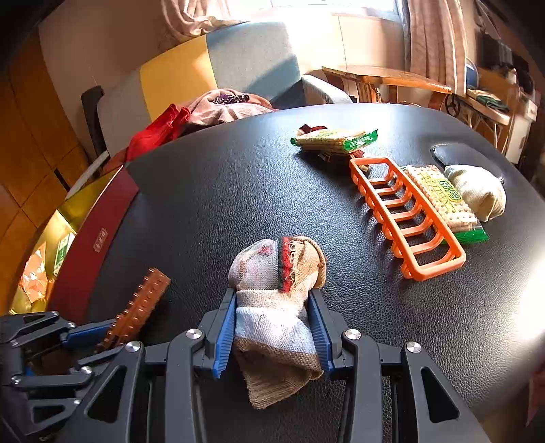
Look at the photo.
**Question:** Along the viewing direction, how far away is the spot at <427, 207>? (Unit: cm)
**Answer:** 13 cm.

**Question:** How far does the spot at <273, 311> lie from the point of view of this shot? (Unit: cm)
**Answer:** 9 cm.

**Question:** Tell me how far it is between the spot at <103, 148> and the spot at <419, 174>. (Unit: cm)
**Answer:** 149 cm.

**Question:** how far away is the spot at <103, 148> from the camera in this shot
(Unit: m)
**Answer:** 0.90 m.

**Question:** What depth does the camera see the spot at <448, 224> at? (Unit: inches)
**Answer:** 5 in.

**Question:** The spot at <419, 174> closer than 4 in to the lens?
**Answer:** Nope.

